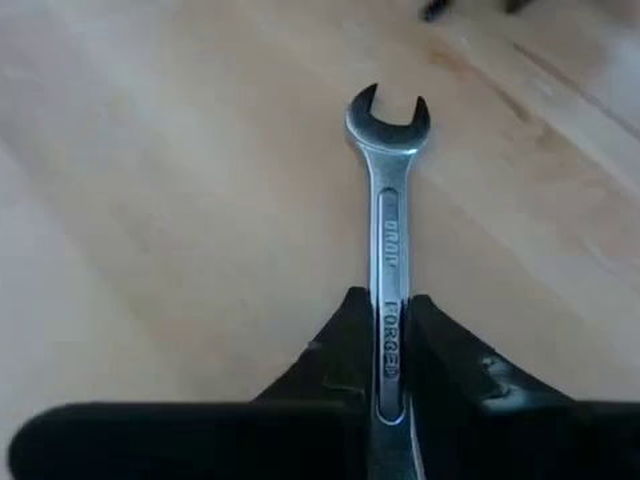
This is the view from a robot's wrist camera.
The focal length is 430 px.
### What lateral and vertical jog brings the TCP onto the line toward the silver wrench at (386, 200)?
Left: 0.1 inches and up: 1.1 inches.

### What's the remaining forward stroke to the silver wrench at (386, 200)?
0.3 inches.

